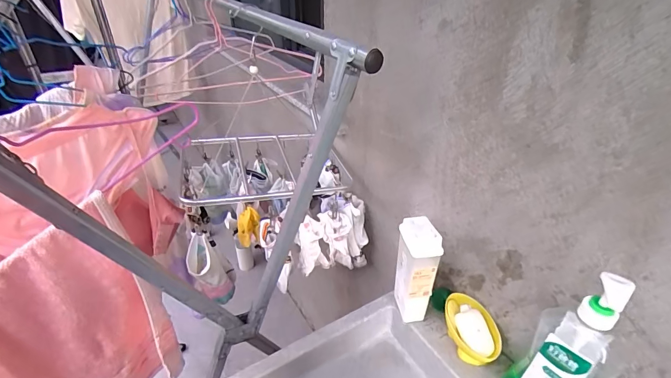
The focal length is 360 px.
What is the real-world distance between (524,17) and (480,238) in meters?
0.32

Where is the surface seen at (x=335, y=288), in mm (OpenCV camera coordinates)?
(-1, 375, 1365)

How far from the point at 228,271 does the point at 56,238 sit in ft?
1.21

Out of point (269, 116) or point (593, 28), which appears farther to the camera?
point (269, 116)

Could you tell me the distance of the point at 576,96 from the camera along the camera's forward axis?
0.40 m

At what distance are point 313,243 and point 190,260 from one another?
24.8 cm

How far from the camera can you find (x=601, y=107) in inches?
14.96

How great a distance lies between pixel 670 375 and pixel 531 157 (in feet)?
0.92

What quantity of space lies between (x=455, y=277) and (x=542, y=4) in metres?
0.45

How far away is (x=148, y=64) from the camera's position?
1146mm

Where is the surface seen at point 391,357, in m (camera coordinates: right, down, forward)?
(0.105, 0.319, 0.688)

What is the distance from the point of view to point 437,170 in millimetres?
630

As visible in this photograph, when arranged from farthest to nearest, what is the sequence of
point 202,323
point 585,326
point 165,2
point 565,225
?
1. point 202,323
2. point 165,2
3. point 565,225
4. point 585,326

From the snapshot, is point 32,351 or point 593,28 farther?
point 32,351

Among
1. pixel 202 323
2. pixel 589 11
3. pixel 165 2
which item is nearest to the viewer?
pixel 589 11

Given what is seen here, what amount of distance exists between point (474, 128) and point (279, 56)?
1.780 feet

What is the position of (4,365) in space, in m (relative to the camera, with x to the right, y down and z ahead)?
(-0.435, 0.232, 0.477)

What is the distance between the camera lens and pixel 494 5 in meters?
0.45

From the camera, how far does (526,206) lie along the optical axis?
49.8 cm

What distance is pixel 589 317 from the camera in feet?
1.34

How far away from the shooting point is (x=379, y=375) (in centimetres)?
66.2

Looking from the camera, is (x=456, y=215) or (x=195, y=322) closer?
(x=456, y=215)

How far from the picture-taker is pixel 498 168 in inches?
20.32
